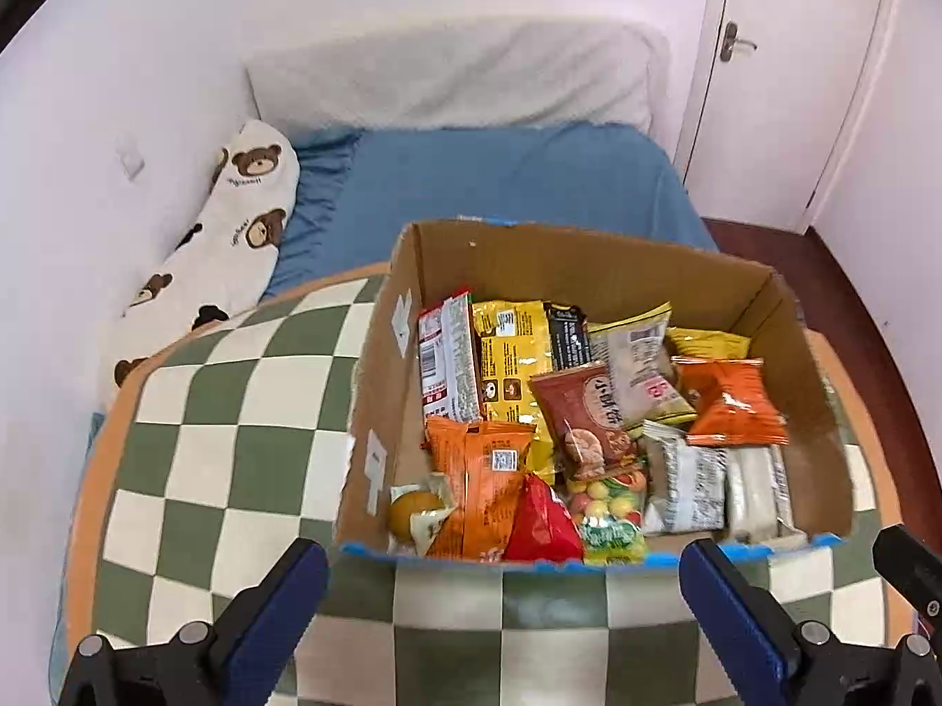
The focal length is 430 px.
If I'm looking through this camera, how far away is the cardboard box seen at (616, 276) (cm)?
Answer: 36.1
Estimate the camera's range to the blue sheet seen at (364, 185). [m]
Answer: 1.236
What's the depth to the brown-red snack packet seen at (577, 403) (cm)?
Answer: 32.1
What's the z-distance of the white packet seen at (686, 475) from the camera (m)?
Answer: 0.303
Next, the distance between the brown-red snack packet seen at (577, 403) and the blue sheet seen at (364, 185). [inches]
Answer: 50.9
